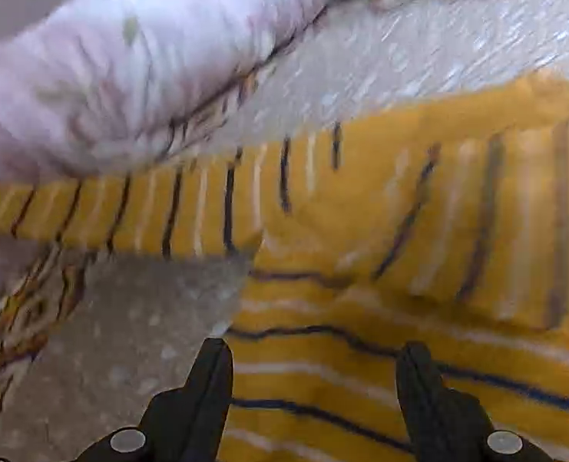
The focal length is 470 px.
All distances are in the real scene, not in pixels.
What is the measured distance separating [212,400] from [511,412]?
124 millimetres

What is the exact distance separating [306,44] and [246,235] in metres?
0.464

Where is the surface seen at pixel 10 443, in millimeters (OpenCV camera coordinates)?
(-200, 152, 275)

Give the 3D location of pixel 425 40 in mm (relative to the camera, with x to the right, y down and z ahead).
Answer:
(163, -225, 506)

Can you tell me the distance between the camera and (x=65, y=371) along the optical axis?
32.0 cm

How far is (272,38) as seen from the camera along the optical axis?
72.1cm

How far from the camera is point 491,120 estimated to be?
0.302m

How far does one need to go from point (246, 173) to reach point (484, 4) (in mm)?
411

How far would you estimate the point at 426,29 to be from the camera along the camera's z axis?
0.531 m

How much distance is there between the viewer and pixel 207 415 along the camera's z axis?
0.303 feet

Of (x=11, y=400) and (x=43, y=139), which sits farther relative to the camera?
(x=43, y=139)

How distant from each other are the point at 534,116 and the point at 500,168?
0.274 feet

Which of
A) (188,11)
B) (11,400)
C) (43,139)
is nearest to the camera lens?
(11,400)

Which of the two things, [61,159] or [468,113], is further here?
[61,159]

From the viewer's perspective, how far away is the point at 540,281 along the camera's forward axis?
19.0cm

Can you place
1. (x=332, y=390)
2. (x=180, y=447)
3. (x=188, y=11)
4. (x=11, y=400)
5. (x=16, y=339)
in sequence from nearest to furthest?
(x=180, y=447) < (x=332, y=390) < (x=11, y=400) < (x=16, y=339) < (x=188, y=11)

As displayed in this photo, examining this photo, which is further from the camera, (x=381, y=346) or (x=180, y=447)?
(x=381, y=346)

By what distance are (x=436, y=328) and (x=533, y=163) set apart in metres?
0.105

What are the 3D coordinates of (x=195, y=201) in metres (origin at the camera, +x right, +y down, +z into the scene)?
(-0.068, -0.022, 0.357)

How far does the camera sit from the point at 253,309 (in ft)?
0.881

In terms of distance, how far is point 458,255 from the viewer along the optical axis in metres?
0.221

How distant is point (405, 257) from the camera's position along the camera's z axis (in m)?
0.238

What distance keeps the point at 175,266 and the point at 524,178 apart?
0.846ft
